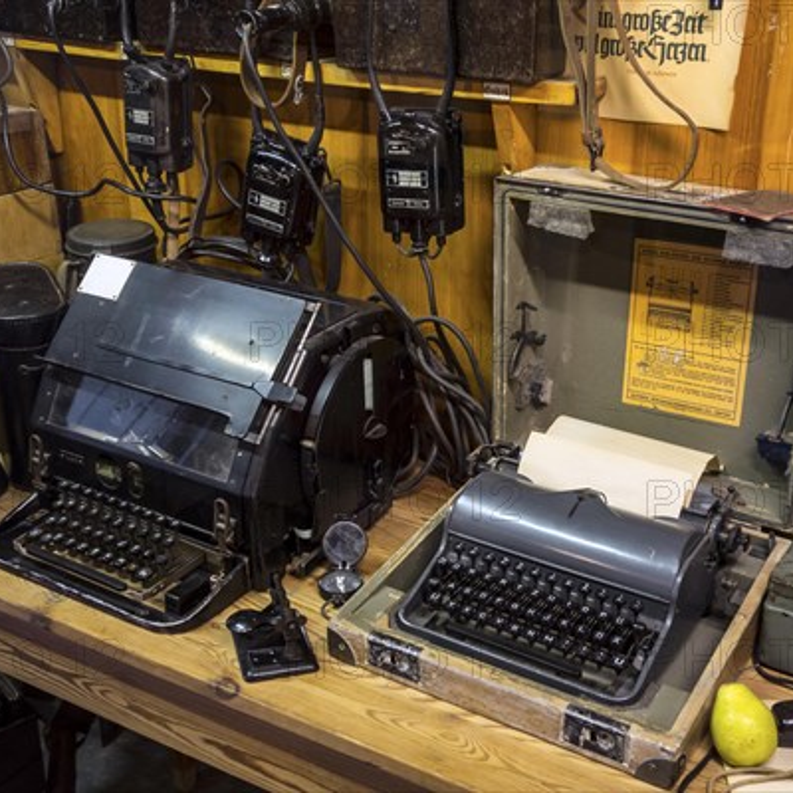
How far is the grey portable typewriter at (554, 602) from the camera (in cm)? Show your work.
Edges: (427, 547), (689, 636)
Physical size ≈ 32.4 cm
Size in pixels = √((689 - 427)² + (636 - 547)²) = 277 px
Focal length ≈ 1080 px
Distance = focal length · physical size / size in pixels = 1080 · 32.4 / 277 = 126.3 cm
